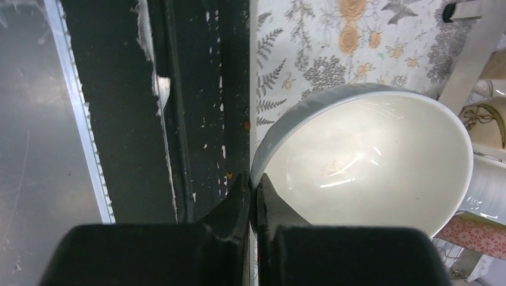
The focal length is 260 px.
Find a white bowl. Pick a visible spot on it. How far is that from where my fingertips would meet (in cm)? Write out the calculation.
Where the fingertips would meet: pixel (254, 177), depth ≈ 14.9 cm
White bowl: pixel (364, 153), depth ≈ 17.2 cm
Ahead = object depth - fingertip depth = 17.2 - 14.9 = 2.3 cm
Right of the fingertips ≈ 7.4 cm
Down from the fingertips ≈ -1.3 cm
Distance = √(ahead² + right² + down²) = √(2.3² + 7.4² + (-1.3)²) = 7.9 cm
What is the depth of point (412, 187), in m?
0.163
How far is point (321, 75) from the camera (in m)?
0.295
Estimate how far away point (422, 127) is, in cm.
14.1
